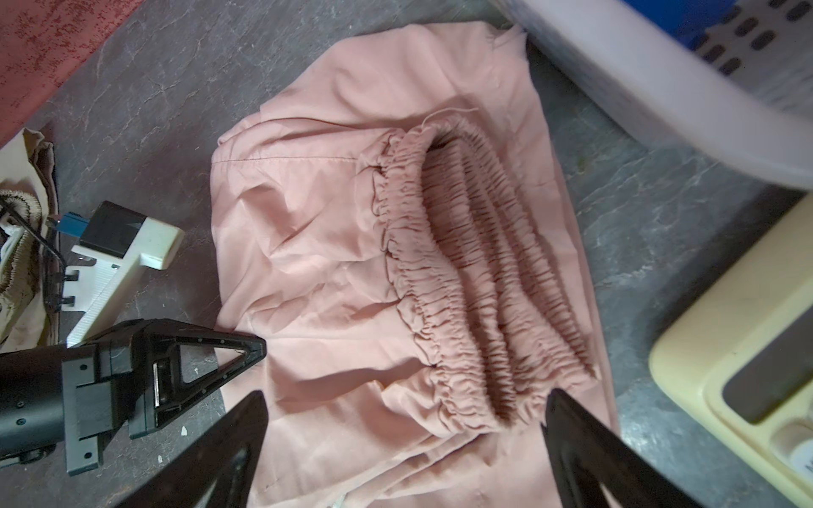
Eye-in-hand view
If air were blown at the white perforated basket at pixel [724, 99] from the outside inward toward the photo's middle, which way would the white perforated basket at pixel [724, 99] be pushed, left or right? -> left
To slide the white perforated basket at pixel [724, 99] away from the centre of the photo, which side of it should you push on, right or left? -> left
